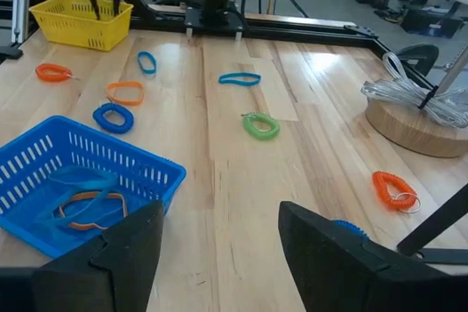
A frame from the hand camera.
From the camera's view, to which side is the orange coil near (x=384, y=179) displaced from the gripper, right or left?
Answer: Right.
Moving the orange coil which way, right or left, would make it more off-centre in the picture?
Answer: Right.
